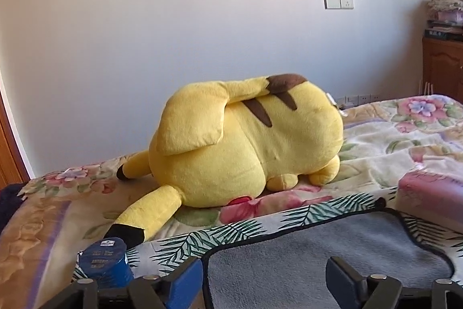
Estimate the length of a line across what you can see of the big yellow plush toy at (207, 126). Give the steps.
Actual size ≈ 22.5 cm
Edges: (194, 83), (232, 203)
Size in pixels = √((232 - 194)² + (203 - 83)²) = 126 px
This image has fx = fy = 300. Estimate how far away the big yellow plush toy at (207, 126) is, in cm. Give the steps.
Distance from the camera = focal length × actual size / size in pixels = 300 × 22.5 / 126 = 53.6 cm
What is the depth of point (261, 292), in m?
0.329
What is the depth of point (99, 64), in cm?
121.4
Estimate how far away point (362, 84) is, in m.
1.569
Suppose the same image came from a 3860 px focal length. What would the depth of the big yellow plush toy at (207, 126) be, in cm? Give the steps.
Distance from the camera = focal length × actual size / size in pixels = 3860 × 22.5 / 126 = 689.3 cm
